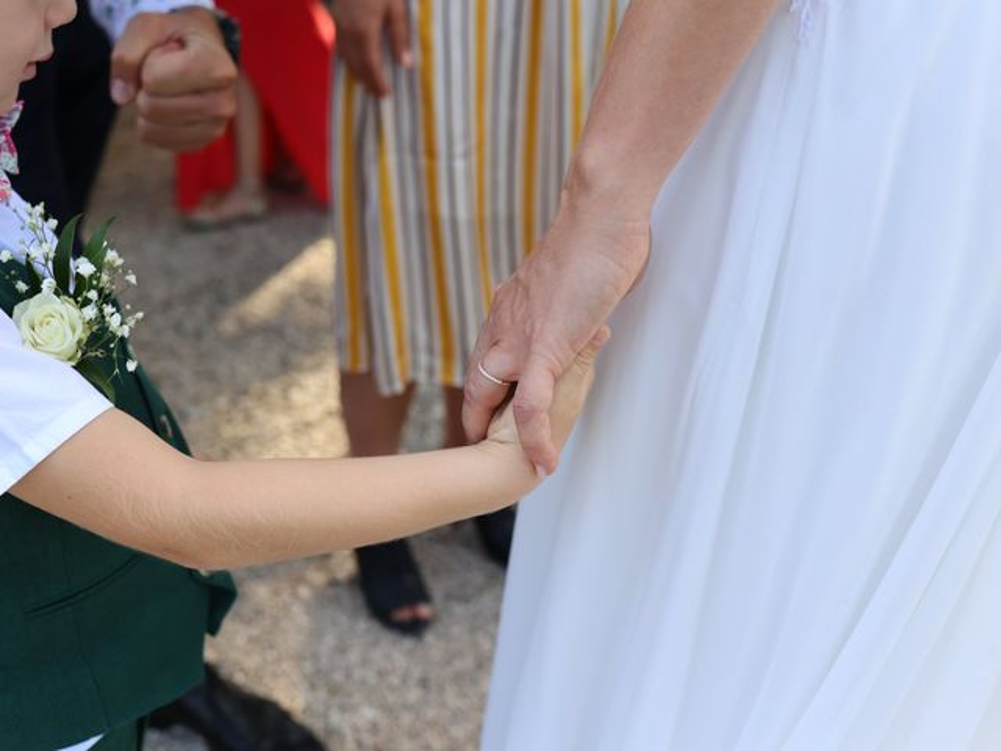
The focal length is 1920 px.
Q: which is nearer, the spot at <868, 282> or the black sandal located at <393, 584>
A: the spot at <868, 282>
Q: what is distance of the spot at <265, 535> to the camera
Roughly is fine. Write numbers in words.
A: five feet
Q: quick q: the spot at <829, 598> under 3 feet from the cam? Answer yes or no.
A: no
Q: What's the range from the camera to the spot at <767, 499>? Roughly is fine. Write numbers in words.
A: five feet
